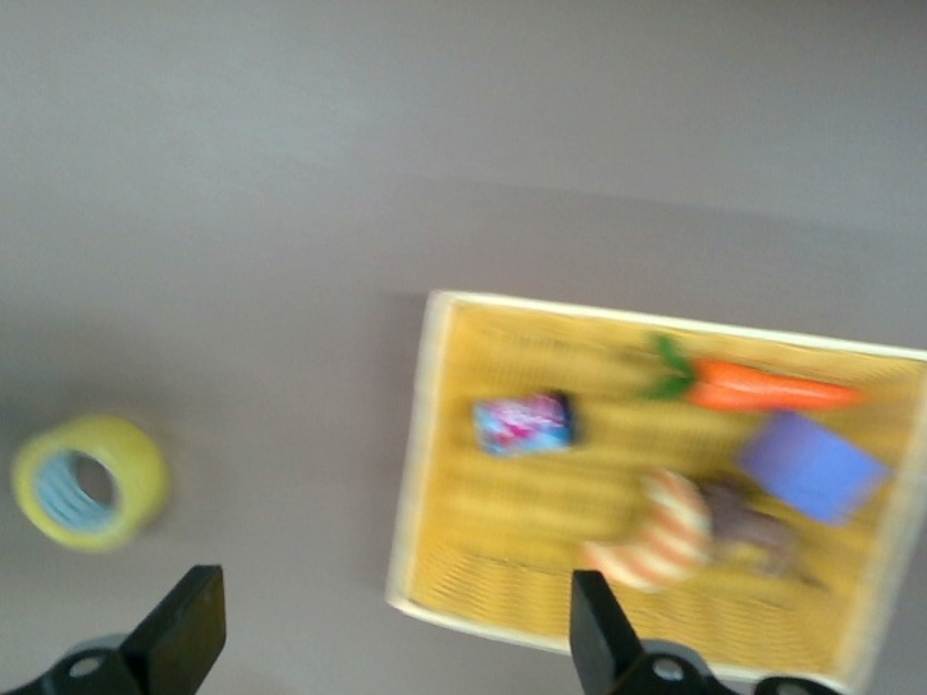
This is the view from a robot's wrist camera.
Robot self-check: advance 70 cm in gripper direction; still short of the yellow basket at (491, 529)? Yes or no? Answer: no
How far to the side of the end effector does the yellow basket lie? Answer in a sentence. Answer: Measured left/right from the fingertips, the yellow basket sits 6.0 cm to the right.
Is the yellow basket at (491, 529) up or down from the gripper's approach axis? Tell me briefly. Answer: Move the gripper down.
